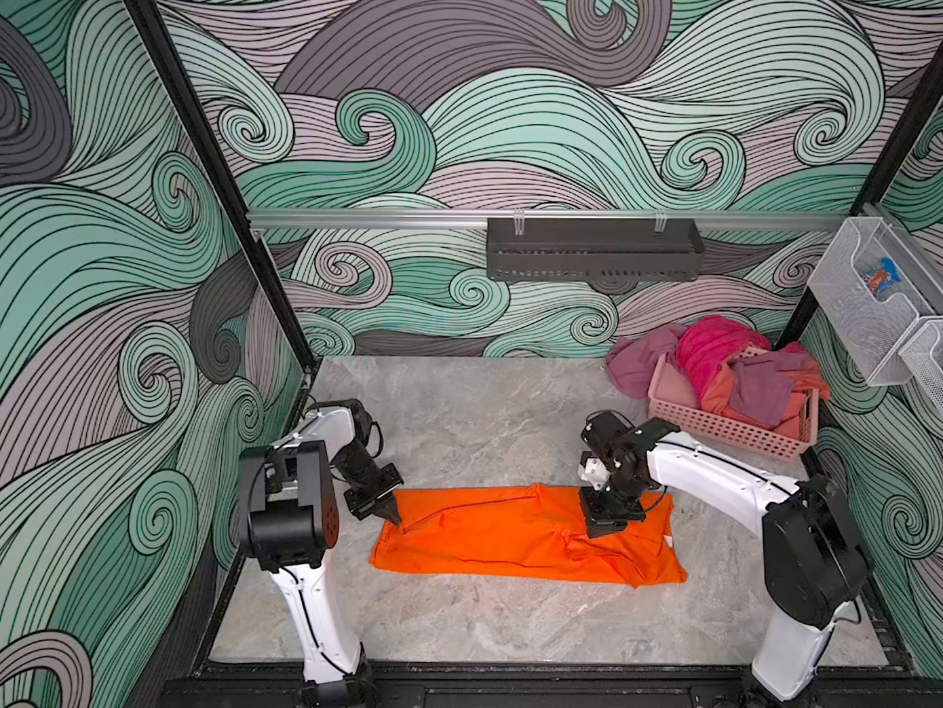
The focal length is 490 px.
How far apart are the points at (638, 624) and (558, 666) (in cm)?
15.0
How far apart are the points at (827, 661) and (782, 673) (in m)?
0.272
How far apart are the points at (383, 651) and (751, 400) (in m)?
0.892
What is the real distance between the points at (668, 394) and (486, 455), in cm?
45.6
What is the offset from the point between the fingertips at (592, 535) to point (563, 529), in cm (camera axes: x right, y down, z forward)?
-4.6, 0.3, 5.7
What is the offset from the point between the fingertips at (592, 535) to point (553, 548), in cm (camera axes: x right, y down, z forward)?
-6.6, 3.6, 4.4
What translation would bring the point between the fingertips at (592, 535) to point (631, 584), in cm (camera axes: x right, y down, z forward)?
6.6, 8.1, -1.0
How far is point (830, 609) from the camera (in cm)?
48.3
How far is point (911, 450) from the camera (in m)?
0.857
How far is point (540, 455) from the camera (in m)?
1.061
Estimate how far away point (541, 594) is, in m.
0.867
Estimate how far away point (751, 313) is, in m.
1.177
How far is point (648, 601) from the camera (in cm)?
86.5
